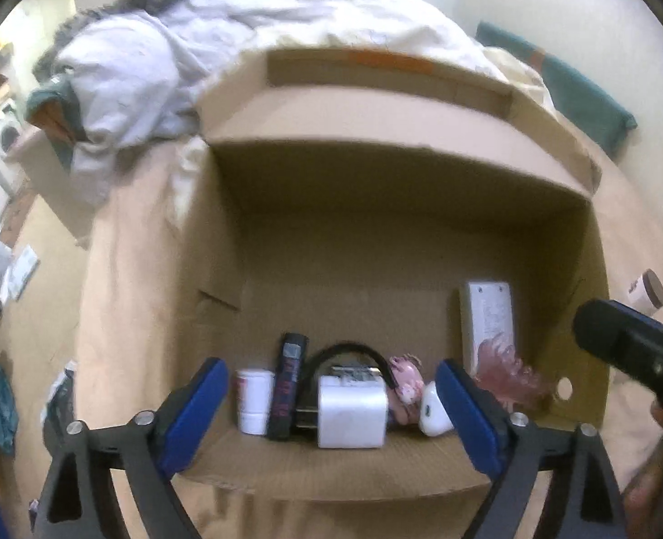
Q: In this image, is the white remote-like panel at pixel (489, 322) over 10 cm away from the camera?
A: Yes.
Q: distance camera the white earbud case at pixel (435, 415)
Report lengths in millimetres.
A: Roughly 162 mm from the viewpoint.
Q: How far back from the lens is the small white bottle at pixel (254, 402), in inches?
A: Depth: 6.9 in.
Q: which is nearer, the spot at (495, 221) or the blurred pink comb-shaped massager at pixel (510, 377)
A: The blurred pink comb-shaped massager at pixel (510, 377).
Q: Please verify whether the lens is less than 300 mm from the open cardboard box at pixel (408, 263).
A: Yes.
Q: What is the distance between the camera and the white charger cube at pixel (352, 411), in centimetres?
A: Depth: 15.3 cm.
